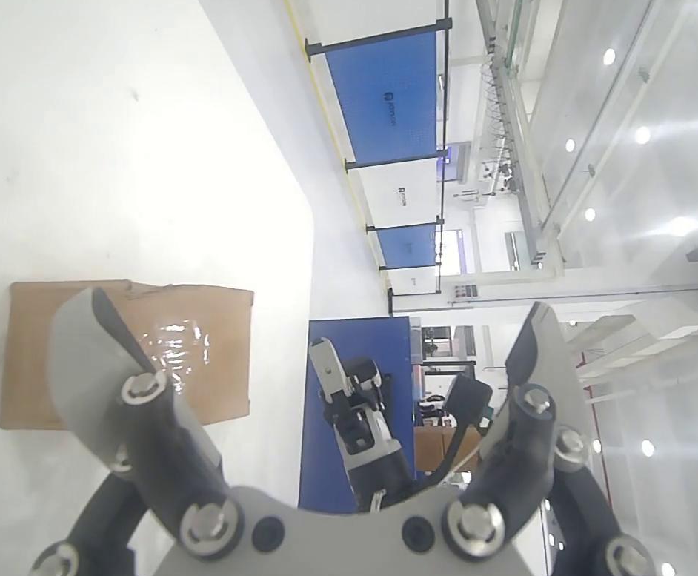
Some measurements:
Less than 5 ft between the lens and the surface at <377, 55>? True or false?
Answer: false
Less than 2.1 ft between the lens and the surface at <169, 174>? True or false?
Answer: true
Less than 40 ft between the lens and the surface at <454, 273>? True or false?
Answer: true
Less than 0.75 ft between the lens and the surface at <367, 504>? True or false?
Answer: false
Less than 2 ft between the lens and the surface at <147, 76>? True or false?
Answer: true
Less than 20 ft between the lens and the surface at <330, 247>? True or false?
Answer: true
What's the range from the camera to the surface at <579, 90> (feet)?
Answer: 17.0 ft
